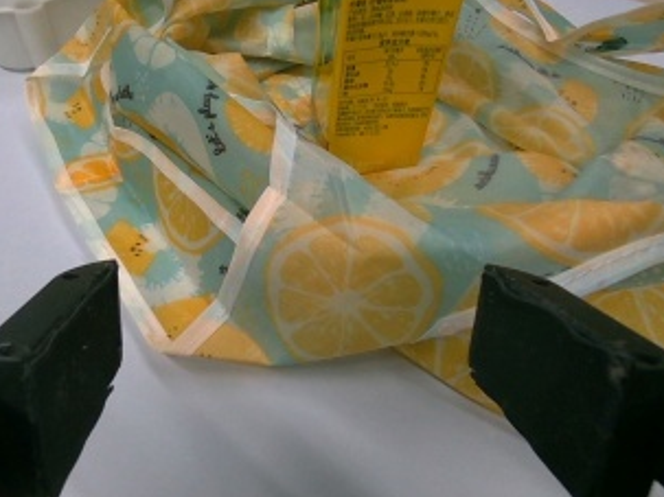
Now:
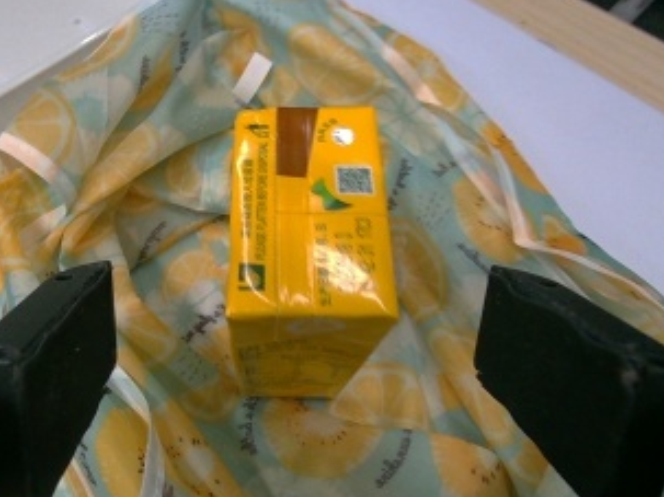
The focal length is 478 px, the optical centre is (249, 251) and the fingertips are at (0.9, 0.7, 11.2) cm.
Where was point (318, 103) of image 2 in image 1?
out of view
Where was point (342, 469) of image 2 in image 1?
[441, 185]
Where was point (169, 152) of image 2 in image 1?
[241, 4]
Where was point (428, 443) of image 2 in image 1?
[515, 156]
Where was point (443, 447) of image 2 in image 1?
[530, 157]
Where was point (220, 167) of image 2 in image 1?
[281, 21]
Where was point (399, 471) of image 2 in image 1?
[494, 177]
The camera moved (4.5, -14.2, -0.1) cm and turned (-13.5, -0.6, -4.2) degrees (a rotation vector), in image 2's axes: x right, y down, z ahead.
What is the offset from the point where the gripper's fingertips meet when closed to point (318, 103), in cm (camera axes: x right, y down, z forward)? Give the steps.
Match in image 1: out of view, so can't triangulate
Depth by eye: about 23.4 cm
Right of the camera = (x - centre x) * depth / focal length = (318 - 249) * 23.4 / 478 = 3.4 cm
Down from the camera = (y - centre y) * depth / focal length = (103 - 251) * 23.4 / 478 = -7.2 cm
Offset = (right, down, depth) - fingertips = (3.4, -7.2, 23.4) - (0.9, 0.7, 11.2) = (2.5, -7.9, 12.2) cm
Between the fingers? no
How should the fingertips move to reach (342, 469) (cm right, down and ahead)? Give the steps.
Match in image 1: (441, 185)
Lens distortion: small
With the camera's turn undone = (441, 185) rotated by (13.5, 0.6, 4.2) degrees = (467, 79)
Disparity in y = 79 - 469 = -390 px
Pixels from centre = 79 - 251 = -172 px
Depth = (focal length * move down - pixels from centre * move ahead) / disparity = (478 * (-14.2) - (-172) * (-0.1)) / (-390) = (-6787.6 - 17.2) / (-390) = -6804.8 / (-390) = 17.4 cm
Right of the camera = (x - centre x) * depth / focal length = (342 - 249) * 17.4 / 478 = 3.4 cm
Down from the camera = (y - centre y) * depth / focal length = (469 - 251) * 17.4 / 478 = 7.9 cm
Offset = (right, down, depth) - fingertips = (3.4, 7.9, 17.4) - (0.9, 0.7, 11.2) = (2.5, 7.2, 6.2) cm
Between the fingers? no
